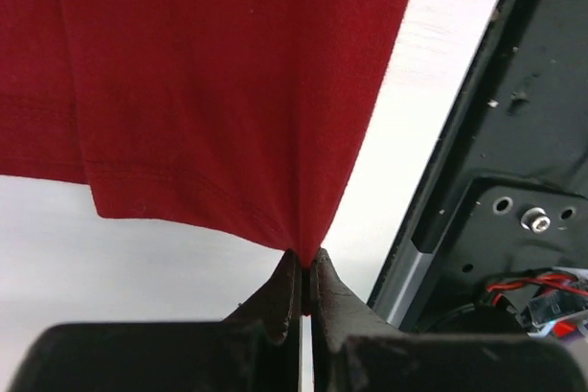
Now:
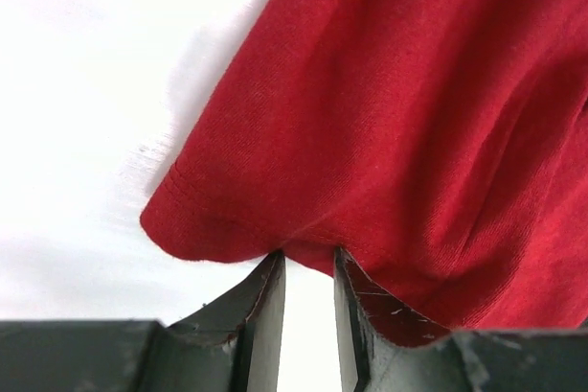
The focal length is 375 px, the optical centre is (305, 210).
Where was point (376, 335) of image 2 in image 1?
on the gripper
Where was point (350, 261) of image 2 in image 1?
on the gripper
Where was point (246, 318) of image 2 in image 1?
on the gripper
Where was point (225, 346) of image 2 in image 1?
on the gripper
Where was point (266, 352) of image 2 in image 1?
on the gripper
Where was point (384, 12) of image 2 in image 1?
out of view
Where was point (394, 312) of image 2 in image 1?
on the gripper
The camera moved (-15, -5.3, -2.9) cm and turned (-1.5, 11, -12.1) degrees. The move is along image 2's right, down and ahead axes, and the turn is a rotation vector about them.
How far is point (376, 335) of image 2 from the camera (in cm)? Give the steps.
Match in image 1: it moves with the camera, so can't triangulate
Estimated depth ≈ 6.6 cm
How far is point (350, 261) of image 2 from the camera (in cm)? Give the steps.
Match in image 1: it moves with the camera, so can't triangulate
Estimated depth ≈ 12.8 cm
